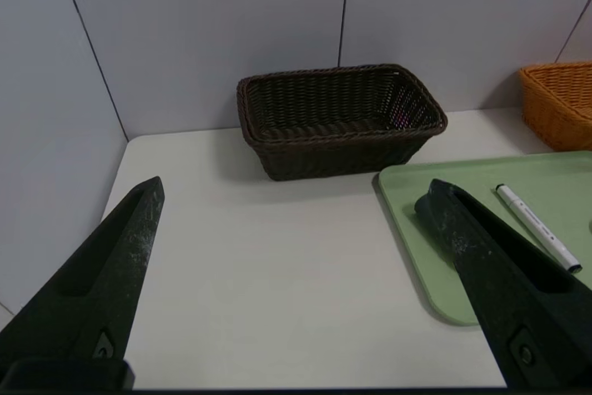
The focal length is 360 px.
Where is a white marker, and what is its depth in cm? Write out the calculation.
Pixel: (519, 208)
Endpoints: (498, 185), (577, 271)
Span in pixels = sqrt((577 - 498)^2 + (271 - 185)^2) = 117 px
True span: about 14.5 cm
Depth = focal length * true span / span in pixels = 360 * 14.5 / 117 = 44.6 cm
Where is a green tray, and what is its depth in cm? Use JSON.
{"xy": [568, 184], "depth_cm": 52.5}
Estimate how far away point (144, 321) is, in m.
0.413
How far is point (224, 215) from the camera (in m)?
0.523
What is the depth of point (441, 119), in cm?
50.4
